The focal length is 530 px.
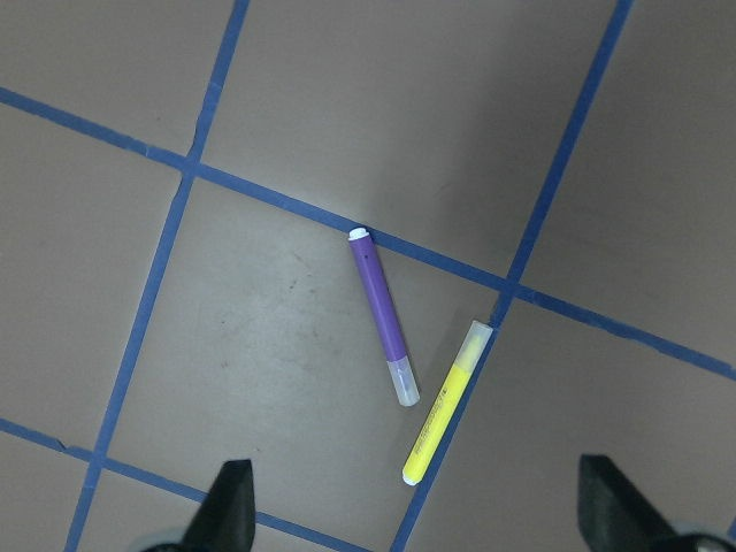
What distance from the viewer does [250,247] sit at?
38.1 centimetres

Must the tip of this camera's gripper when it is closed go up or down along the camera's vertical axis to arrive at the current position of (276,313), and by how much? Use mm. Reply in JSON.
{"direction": "up", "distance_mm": 32}

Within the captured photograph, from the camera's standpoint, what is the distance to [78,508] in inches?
16.51

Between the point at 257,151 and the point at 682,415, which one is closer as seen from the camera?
the point at 257,151

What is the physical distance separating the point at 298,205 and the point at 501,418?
0.717 feet

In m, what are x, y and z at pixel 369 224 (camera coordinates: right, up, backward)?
(-0.001, 0.038, -0.378)

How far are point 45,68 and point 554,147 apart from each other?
0.35 metres

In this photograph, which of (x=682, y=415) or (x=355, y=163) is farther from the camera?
(x=682, y=415)

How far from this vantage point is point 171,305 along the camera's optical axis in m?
0.39

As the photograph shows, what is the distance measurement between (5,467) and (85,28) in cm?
33.4

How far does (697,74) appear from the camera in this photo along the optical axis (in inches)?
14.07

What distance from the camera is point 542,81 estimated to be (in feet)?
1.18

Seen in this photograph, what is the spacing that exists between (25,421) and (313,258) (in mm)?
256

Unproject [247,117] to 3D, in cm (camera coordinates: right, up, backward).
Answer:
(-8.4, 11.0, -36.6)

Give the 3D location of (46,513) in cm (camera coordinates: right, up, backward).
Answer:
(-25.7, -18.7, -42.0)

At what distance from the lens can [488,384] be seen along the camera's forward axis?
39.7cm

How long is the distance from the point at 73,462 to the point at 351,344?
23.7 centimetres

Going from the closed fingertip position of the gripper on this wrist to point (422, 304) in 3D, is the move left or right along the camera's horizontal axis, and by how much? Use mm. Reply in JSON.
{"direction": "right", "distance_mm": 25}

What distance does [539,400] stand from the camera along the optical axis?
399mm

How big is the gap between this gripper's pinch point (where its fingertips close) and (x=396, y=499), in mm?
279

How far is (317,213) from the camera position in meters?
0.38

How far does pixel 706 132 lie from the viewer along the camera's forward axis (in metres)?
0.36

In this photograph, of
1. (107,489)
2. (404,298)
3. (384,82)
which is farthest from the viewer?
(107,489)

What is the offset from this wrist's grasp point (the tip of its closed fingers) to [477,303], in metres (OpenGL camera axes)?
(0.065, 0.039, -0.226)

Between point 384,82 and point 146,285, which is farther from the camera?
point 146,285

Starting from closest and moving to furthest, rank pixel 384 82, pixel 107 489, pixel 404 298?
pixel 384 82
pixel 404 298
pixel 107 489

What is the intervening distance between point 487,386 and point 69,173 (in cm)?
33.7
